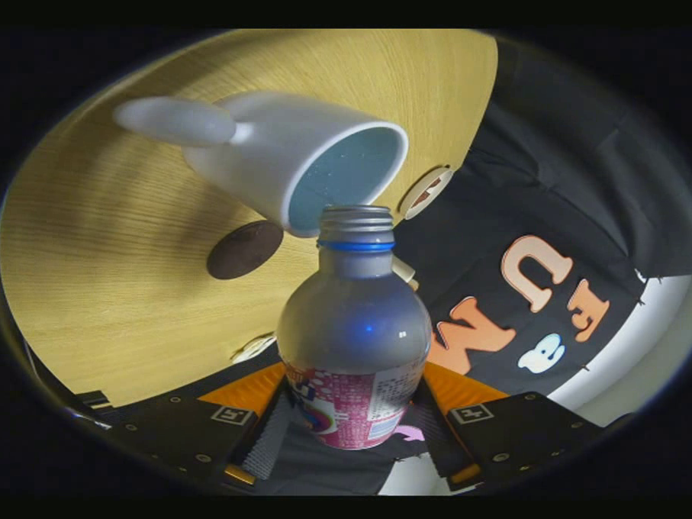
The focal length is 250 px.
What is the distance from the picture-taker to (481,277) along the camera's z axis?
77.4cm

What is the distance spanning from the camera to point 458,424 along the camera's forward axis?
0.060 meters

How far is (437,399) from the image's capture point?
0.284ft

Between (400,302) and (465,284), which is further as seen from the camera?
(465,284)

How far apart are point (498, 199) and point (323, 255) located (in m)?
0.926

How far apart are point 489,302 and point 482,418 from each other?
0.853 meters

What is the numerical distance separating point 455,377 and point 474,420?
47 mm

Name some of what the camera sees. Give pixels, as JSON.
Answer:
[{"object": "white cup", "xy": [302, 159]}, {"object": "round dark brown coaster", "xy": [244, 249]}, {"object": "clear plastic bottle", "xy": [353, 323]}, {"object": "wooden table", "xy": [103, 293]}, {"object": "black cloth wall", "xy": [538, 217]}]

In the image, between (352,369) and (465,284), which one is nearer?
(352,369)

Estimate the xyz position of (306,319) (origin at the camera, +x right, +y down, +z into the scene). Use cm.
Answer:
(-1.5, 2.6, 9.1)

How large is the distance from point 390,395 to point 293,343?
51 millimetres

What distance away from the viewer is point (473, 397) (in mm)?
83

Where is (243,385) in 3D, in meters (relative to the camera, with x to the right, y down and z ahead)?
(-0.052, 0.072, 0.100)

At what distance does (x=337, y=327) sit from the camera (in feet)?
0.279

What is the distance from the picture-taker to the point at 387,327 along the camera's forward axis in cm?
8.6

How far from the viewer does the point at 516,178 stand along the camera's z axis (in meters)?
0.757

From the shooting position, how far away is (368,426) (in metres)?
0.097

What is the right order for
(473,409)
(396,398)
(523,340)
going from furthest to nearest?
(523,340)
(396,398)
(473,409)
